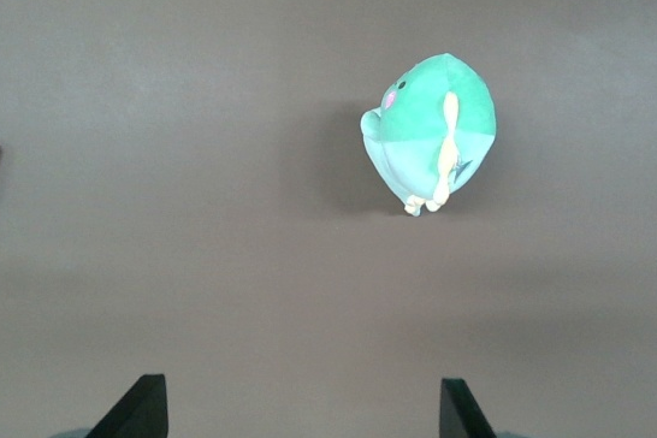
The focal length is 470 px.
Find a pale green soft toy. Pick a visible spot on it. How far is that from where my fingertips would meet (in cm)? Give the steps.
Where the fingertips would meet: at (308, 389), depth ≈ 16.4 cm
Pale green soft toy: at (430, 134), depth ≈ 39.5 cm
Forward = object depth - fingertip depth = 39.5 - 16.4 = 23.1 cm
Right of the fingertips ≈ 8.8 cm
Down from the fingertips ≈ -13.2 cm
Distance = √(forward² + right² + down²) = √(23.1² + 8.8² + (-13.2)²) = 28.0 cm
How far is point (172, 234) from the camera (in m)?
0.582
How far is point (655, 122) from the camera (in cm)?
56.3
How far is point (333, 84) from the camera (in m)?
0.559
